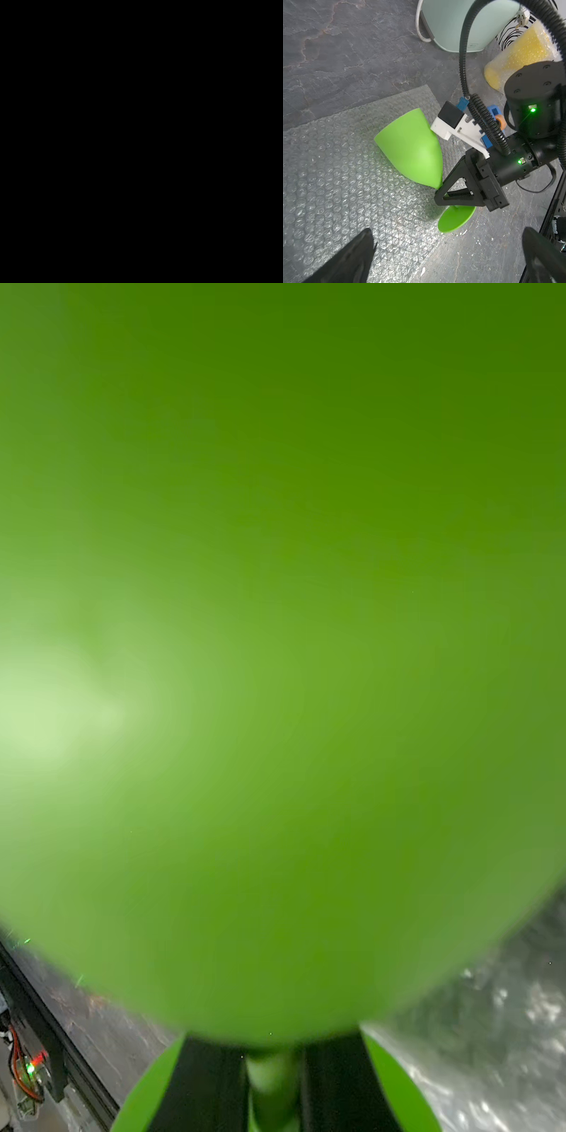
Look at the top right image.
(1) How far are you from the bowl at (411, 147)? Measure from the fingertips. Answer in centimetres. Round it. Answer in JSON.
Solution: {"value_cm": 13}
